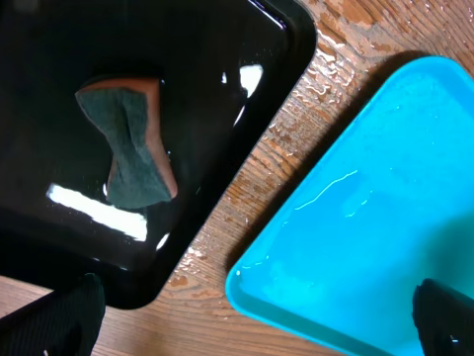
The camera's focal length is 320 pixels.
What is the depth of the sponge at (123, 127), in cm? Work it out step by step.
Real size ≈ 9.4 cm
Edges: (115, 78), (137, 208)
Apparent size = √((137 − 115)² + (208 − 78)²) = 132 px
Distance = focal length × real size / apparent size = 320 × 9.4 / 132 = 22.8 cm
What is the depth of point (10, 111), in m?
0.22
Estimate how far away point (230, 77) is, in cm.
24.0
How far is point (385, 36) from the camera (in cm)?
25.2
